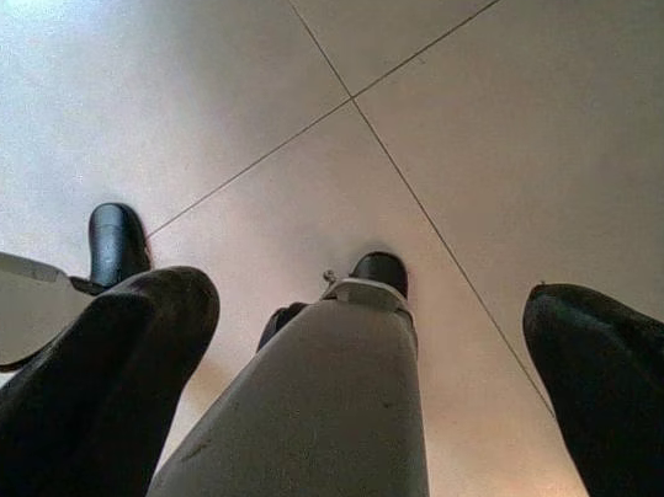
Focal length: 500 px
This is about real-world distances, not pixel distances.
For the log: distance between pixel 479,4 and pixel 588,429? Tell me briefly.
Straight line: 57.2 centimeters.
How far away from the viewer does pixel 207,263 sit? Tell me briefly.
It's roughly 62.3 centimeters from the lens.
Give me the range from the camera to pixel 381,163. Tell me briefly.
It's roughly 58.3 centimeters from the lens.
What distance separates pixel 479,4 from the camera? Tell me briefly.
55.0 centimeters or so.
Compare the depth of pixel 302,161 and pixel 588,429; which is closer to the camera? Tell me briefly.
Pixel 588,429, by the look of it.
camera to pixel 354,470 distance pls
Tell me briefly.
Approximately 11.2 centimeters.
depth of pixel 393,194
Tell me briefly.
Maybe 58.6 centimeters.
